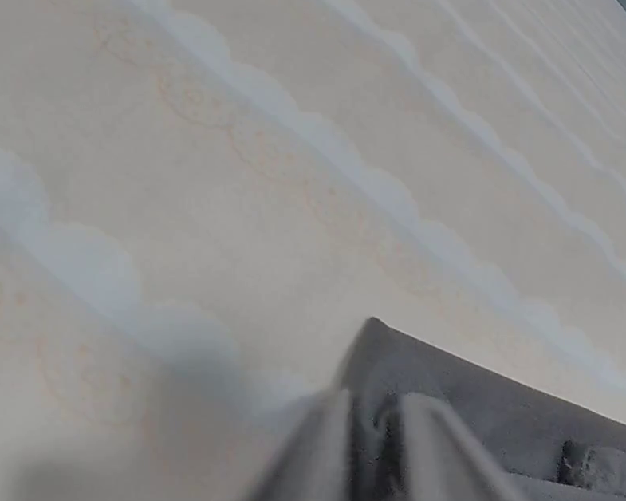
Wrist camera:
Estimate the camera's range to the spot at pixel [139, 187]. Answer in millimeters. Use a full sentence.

The estimated depth of the spot at pixel [139, 187] from the camera is 103mm.

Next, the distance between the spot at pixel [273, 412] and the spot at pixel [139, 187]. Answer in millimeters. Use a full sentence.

In the real scene, the spot at pixel [273, 412] and the spot at pixel [139, 187] are separated by 64mm, point to point.

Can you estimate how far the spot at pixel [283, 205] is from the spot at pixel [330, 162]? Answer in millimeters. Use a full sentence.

The distance of the spot at pixel [330, 162] from the spot at pixel [283, 205] is about 25mm.

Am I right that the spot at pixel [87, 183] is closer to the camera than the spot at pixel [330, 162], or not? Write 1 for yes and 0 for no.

1

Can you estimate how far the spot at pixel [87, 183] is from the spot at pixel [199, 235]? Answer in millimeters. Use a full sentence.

The real-world distance between the spot at pixel [199, 235] and the spot at pixel [87, 183] is approximately 31mm.

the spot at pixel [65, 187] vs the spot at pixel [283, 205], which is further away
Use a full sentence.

As for the spot at pixel [65, 187] and the spot at pixel [283, 205], the farther away is the spot at pixel [283, 205].

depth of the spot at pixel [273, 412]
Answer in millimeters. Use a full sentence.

The estimated depth of the spot at pixel [273, 412] from the camera is 100mm.

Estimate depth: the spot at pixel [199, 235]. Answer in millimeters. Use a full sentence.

In this image, the depth of the spot at pixel [199, 235] is roughly 107mm.

